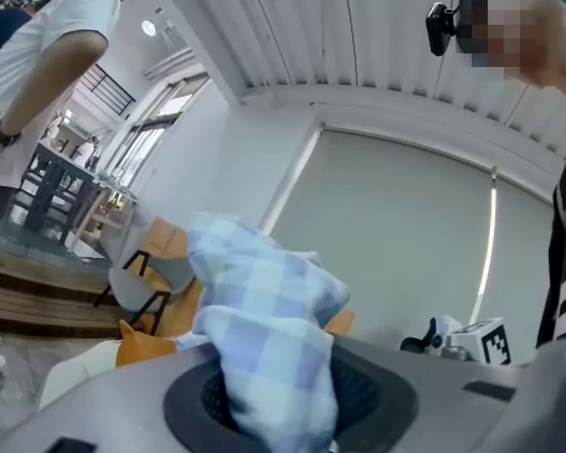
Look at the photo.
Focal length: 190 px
How far off is the point at 169,163 from whoever took this picture?
Depth: 2.18 meters.
I'd like the distance from the camera to the point at 297,168.
Depth: 1.68 meters.
Need the farther of the point at 150,309 and the point at 160,174 from the camera.
The point at 160,174 lies farther out.
